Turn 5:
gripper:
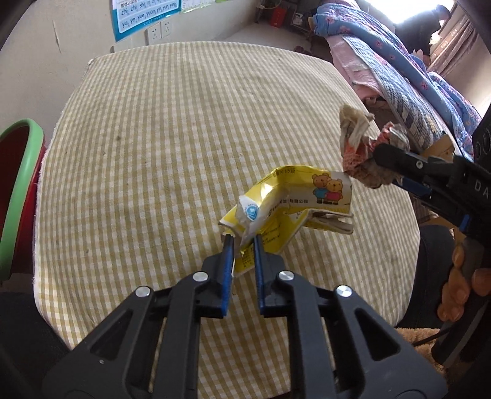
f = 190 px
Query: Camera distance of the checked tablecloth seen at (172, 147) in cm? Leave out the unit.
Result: 17.6
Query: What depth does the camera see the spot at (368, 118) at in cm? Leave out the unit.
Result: 11.9
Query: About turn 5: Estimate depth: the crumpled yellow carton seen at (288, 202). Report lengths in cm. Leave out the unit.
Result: 13.5
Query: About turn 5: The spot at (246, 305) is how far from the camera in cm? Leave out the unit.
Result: 13.4
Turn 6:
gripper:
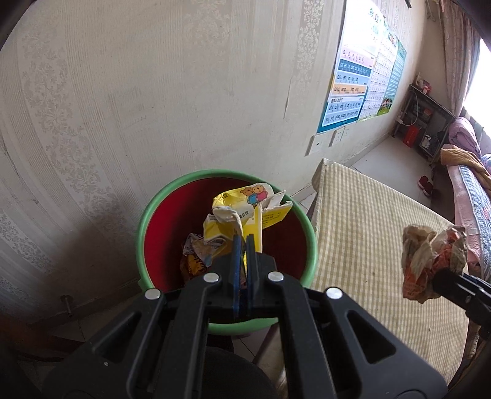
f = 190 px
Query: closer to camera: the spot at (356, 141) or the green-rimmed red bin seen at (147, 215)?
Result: green-rimmed red bin seen at (147, 215)
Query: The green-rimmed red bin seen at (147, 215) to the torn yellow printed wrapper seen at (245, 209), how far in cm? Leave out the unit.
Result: 15.8
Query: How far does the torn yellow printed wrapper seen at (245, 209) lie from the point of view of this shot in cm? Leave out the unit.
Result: 16.8
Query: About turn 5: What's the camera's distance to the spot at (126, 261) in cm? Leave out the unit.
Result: 12.8
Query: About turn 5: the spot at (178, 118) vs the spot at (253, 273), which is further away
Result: spot at (178, 118)
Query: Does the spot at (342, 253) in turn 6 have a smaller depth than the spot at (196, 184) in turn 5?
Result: Nope.
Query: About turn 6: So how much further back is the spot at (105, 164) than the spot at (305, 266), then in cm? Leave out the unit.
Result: 4.9
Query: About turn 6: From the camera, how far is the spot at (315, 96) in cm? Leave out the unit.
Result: 47.5
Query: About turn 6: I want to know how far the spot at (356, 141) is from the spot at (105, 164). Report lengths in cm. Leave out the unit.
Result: 119.3
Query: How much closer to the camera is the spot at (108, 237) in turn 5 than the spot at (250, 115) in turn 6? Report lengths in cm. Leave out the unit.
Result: 26.2
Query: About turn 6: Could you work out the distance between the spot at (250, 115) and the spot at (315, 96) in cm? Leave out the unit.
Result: 23.8
